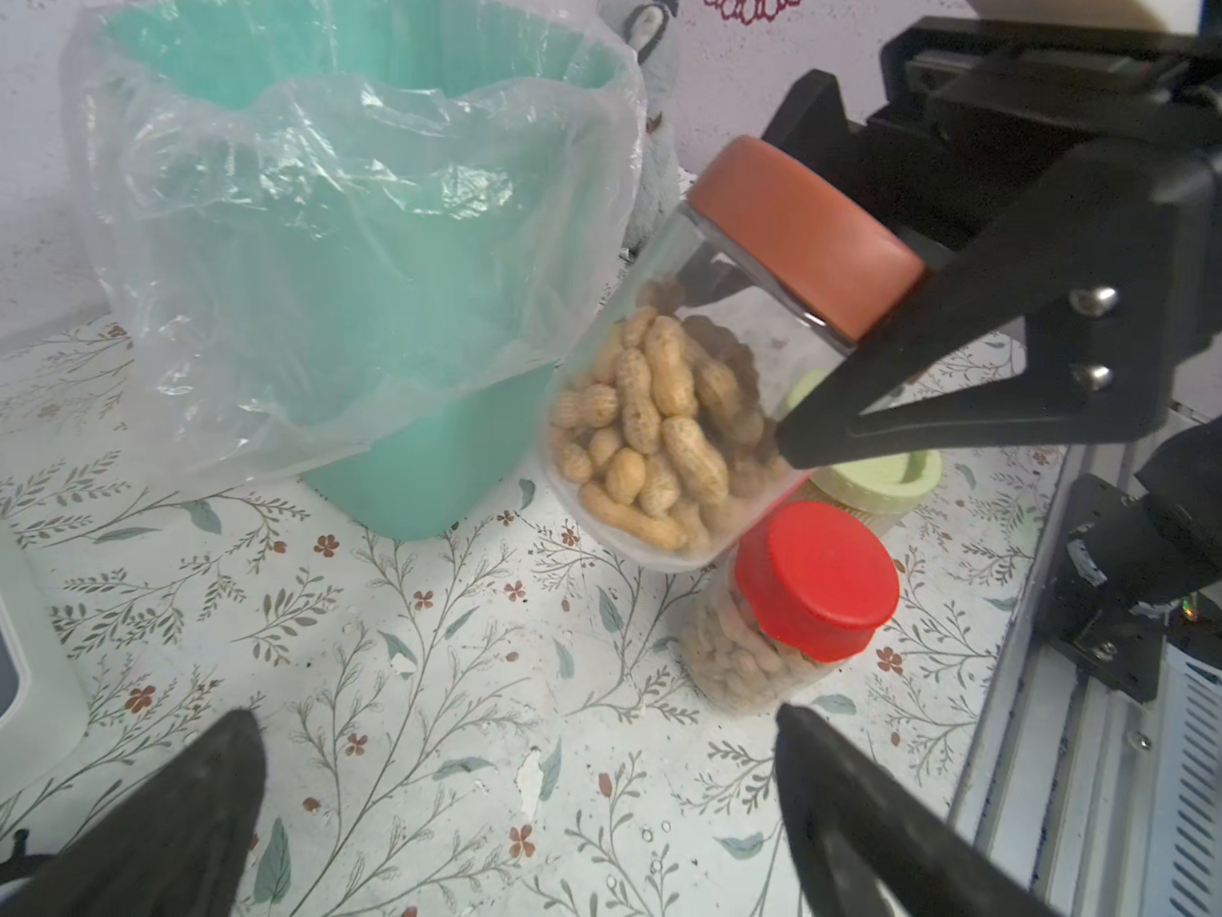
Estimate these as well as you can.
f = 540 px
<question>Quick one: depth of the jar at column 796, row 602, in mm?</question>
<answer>It's 254 mm away.</answer>
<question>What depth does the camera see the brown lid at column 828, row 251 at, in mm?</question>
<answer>Somewhere near 130 mm.</answer>
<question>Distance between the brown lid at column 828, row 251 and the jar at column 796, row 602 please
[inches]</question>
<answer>Close to 7.0 in.</answer>
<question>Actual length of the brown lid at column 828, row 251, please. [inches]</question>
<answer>I make the brown lid at column 828, row 251 about 2.3 in.</answer>
